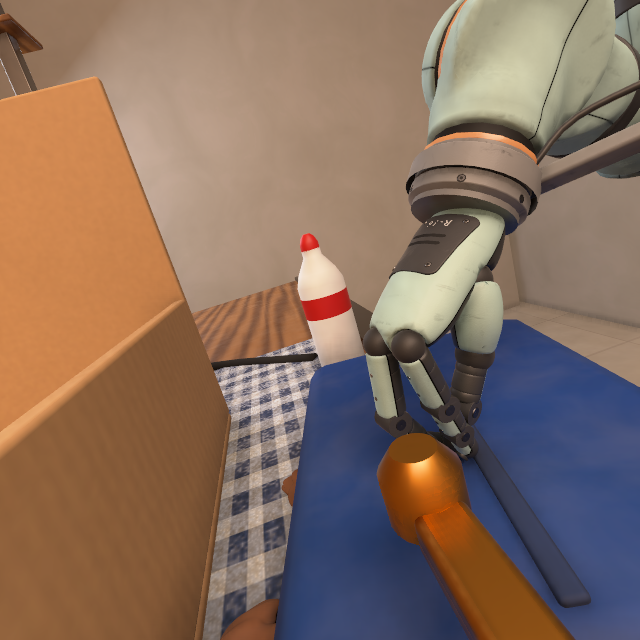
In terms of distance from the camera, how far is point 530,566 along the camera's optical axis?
13.6 centimetres

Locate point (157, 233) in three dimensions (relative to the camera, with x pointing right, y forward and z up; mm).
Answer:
(-151, 352, 80)

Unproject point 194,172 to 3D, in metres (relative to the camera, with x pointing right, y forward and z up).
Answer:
(-0.705, 2.133, 0.829)

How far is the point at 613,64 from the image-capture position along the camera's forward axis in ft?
0.69

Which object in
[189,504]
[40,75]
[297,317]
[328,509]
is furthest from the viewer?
[40,75]

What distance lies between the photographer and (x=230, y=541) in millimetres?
235

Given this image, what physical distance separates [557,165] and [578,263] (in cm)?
235.2

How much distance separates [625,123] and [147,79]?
2.38 meters

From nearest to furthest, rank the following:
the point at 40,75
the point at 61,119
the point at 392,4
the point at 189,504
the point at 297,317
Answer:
1. the point at 189,504
2. the point at 61,119
3. the point at 297,317
4. the point at 40,75
5. the point at 392,4

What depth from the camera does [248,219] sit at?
7.319 ft

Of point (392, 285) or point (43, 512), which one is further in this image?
point (392, 285)

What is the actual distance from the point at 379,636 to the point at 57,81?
8.627 ft

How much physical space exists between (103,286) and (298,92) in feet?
7.16

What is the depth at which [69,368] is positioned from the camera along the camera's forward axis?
36.2 centimetres

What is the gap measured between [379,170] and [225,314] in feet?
5.27

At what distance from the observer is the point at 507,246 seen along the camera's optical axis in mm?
2538

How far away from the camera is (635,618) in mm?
114

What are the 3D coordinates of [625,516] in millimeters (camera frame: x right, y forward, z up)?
(116, 144, -74)

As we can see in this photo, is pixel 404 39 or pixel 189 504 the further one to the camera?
pixel 404 39

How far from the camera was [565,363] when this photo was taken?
0.26 metres

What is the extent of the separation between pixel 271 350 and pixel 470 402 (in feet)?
1.54

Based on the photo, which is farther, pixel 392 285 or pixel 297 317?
pixel 297 317

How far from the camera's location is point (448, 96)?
0.19 meters
